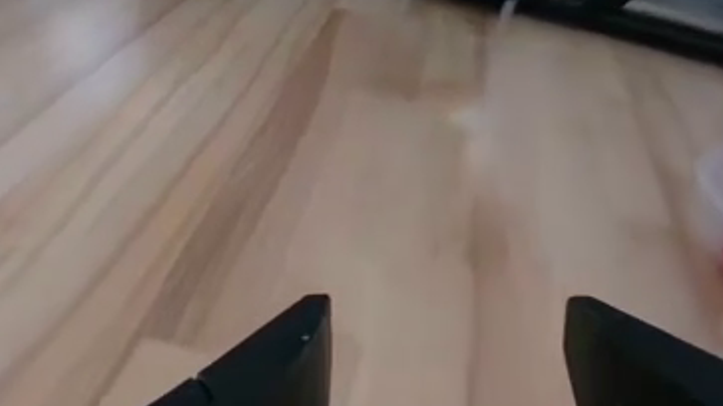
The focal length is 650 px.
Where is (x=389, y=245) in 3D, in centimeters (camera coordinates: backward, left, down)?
(-34.1, -1.5, 2.3)

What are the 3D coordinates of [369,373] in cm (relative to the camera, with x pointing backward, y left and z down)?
(-27.0, -0.4, 7.2)

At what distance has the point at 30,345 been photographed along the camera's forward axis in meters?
0.253

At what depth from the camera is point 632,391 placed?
3.16 inches

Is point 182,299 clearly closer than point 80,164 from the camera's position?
Yes

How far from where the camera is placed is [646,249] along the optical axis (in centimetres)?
38.1

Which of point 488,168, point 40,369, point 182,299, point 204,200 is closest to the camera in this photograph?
point 40,369

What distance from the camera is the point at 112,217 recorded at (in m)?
0.320

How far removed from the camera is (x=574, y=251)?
0.366 meters

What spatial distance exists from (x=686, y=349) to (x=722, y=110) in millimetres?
605

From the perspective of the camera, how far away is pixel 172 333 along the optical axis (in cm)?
27.0

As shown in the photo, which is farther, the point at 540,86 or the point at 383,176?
the point at 540,86

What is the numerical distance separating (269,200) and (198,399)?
0.287 metres

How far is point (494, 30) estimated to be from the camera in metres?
0.647

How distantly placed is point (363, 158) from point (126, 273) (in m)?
0.167

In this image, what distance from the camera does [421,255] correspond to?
33.9 centimetres

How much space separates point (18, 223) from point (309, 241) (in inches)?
5.33

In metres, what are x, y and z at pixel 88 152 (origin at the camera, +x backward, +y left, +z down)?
(-0.359, 0.148, -0.027)

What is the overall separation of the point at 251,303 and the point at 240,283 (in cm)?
1.4

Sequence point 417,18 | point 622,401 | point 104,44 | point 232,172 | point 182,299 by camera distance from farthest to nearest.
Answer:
1. point 417,18
2. point 104,44
3. point 232,172
4. point 182,299
5. point 622,401

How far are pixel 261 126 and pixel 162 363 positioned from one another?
7.64 inches

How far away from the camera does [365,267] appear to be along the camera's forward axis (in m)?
0.324

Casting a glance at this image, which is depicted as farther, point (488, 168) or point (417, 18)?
point (417, 18)
